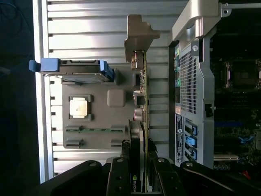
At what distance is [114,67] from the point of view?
403mm

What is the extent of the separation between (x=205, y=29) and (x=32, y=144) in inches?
60.88

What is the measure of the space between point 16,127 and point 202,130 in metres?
1.571

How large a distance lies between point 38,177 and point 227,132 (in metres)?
1.531

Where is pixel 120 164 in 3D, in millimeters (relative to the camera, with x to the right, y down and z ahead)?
(-6, 41, 101)

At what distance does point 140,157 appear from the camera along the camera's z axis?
5.20 inches

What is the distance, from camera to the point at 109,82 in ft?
1.195

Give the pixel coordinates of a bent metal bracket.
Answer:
(138,34)

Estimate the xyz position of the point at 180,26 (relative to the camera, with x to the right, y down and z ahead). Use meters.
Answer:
(0.092, -0.133, 0.290)

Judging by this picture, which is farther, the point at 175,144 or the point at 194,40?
the point at 175,144

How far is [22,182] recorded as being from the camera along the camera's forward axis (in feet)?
4.500

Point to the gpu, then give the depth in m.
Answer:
(142, 95), 0.148 m

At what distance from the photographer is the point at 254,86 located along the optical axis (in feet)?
1.244

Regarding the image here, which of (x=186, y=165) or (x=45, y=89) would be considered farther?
(x=45, y=89)

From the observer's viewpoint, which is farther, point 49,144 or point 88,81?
point 49,144

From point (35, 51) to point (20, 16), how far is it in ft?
4.213

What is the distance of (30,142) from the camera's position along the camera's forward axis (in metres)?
1.358

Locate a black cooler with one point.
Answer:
[136,141]

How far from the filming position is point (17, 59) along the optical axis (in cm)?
134.6

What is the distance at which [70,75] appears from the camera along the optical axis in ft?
0.846
